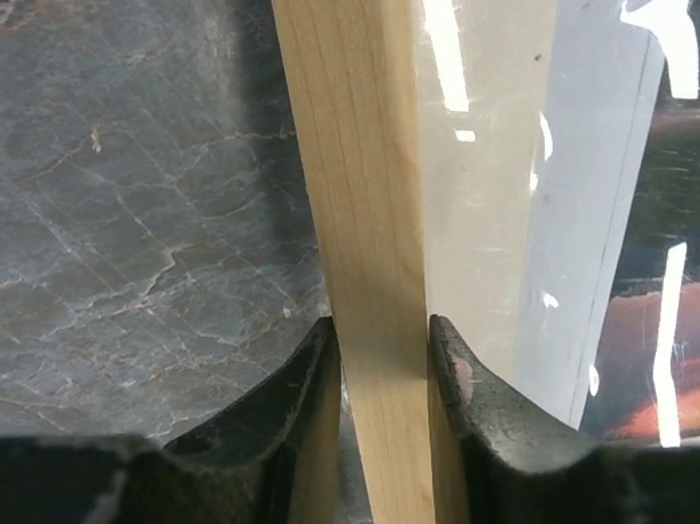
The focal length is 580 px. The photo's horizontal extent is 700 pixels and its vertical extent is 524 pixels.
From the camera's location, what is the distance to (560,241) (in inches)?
6.30

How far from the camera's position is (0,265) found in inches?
6.33

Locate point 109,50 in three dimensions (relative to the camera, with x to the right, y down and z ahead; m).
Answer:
(-0.050, -0.044, 0.124)

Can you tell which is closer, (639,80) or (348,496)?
(639,80)

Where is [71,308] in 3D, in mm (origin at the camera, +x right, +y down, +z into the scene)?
(-80, 13, 173)

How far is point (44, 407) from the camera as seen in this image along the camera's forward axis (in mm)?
203

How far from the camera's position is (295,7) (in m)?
0.09

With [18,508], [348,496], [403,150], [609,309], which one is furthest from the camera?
[348,496]

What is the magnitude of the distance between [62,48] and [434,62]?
78 millimetres

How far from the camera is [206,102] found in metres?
0.13

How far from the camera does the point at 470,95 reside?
0.13 metres

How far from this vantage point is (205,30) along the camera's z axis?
122mm

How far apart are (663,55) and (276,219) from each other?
10.1 centimetres

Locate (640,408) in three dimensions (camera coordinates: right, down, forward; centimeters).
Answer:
(11.6, 5.9, 22.3)

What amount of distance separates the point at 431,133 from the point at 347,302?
1.75 inches

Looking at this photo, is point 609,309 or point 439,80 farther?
point 609,309

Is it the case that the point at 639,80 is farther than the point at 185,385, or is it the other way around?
the point at 185,385

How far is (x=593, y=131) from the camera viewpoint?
13.7cm

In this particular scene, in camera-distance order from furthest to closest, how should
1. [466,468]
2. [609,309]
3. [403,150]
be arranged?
[609,309] → [403,150] → [466,468]

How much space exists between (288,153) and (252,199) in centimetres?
1.7

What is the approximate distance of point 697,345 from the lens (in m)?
0.20

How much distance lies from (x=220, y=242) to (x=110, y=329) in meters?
0.05

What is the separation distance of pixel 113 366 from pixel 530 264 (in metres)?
0.14
